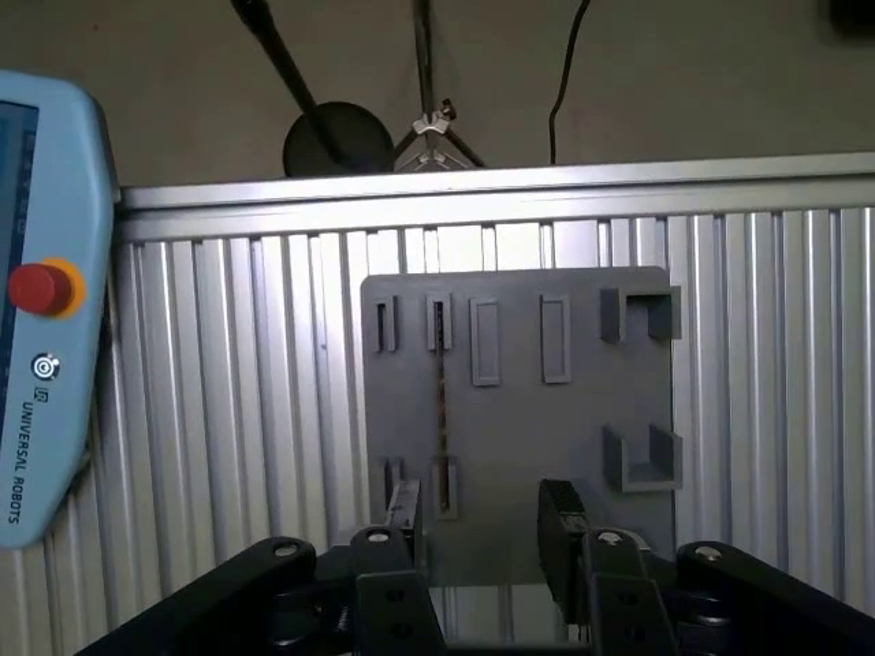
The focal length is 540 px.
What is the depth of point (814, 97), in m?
1.152
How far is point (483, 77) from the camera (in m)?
1.137
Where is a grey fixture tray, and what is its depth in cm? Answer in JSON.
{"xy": [520, 412], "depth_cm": 36.5}
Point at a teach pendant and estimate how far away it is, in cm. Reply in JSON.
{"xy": [55, 205], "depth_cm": 32.2}
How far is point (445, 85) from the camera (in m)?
1.139
